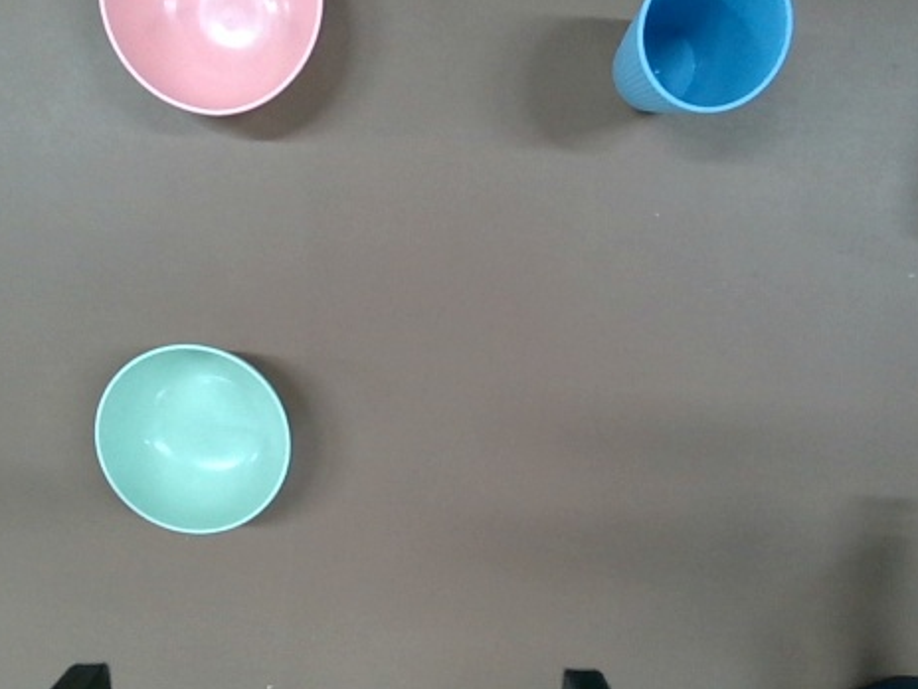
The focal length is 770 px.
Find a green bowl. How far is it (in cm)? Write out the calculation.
Pixel: (194, 444)
Endpoints: (95, 439), (289, 439)
Apparent size = 289 − 95 = 194 px
Real size ≈ 13.5 cm
Distance = focal length × real size / apparent size = 770 × 13.5 / 194 = 53.6 cm
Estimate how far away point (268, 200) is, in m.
0.539
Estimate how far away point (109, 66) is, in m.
0.518
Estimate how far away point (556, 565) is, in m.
0.602
